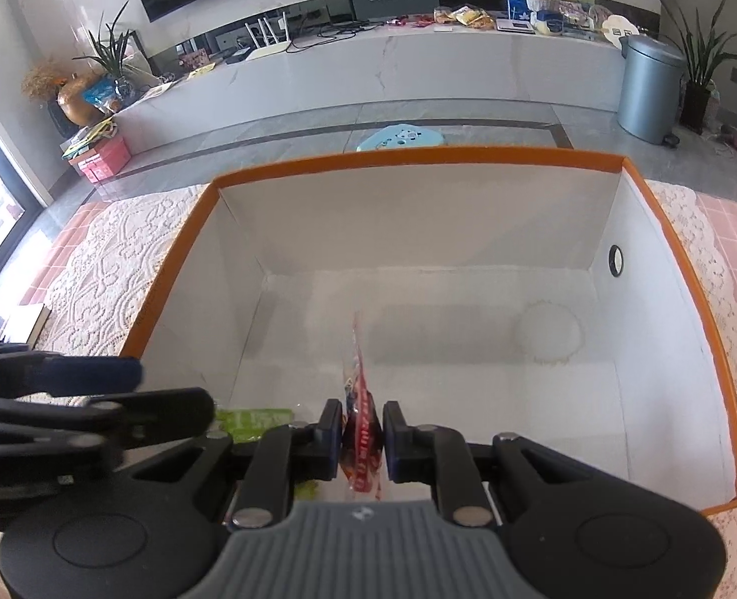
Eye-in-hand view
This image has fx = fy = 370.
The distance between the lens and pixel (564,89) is 121cm.
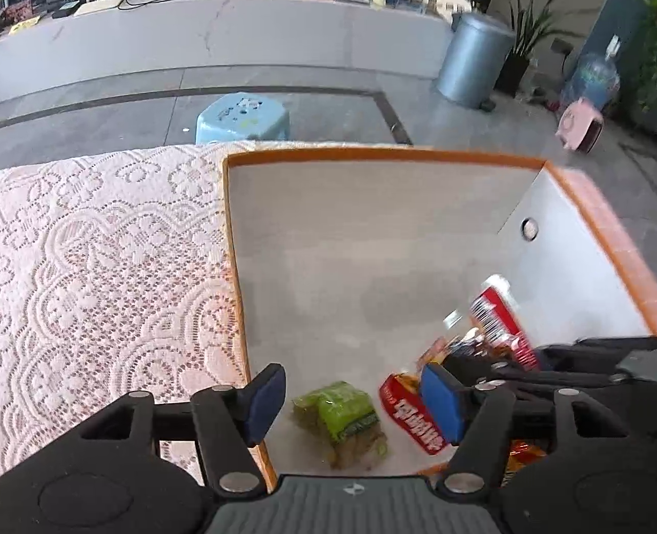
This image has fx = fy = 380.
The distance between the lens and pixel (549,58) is 180cm.
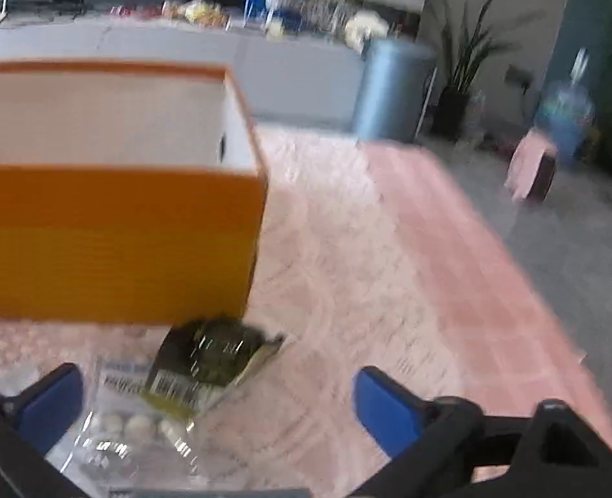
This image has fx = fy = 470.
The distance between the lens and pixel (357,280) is 40cm.
